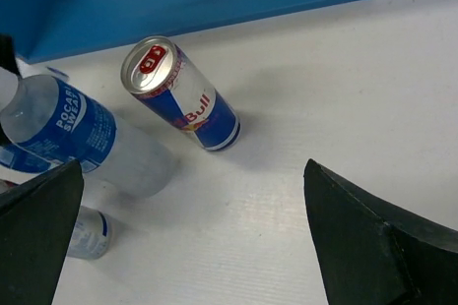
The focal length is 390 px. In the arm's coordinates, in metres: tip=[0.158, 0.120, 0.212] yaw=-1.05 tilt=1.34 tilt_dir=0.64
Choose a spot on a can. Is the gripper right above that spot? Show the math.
Can: pixel (159, 73)
Going straight down, the gripper lands at: (315, 245)
Offset right in the image ~ -0.074 m
Offset up in the image ~ 0.114 m
Image right, in the arm's axes = (cos(yaw), sin(yaw)) = (cos(-1.05), sin(-1.05)) = (0.498, -0.867)
Image up, in the arm's axes = (-sin(yaw), cos(yaw)) = (0.867, 0.498)
Move = offset right * image right + offset up * image up = -0.074 * (0.498, -0.867) + 0.114 * (0.867, 0.498) = (0.062, 0.121) m
Target = tip + move = (0.158, 0.120) + (0.062, 0.121) = (0.220, 0.241) m
Length of the move = sqrt(0.062**2 + 0.121**2) = 0.136 m
Lined up (within 0.02 m)? 0.136 >= 0.02, so no
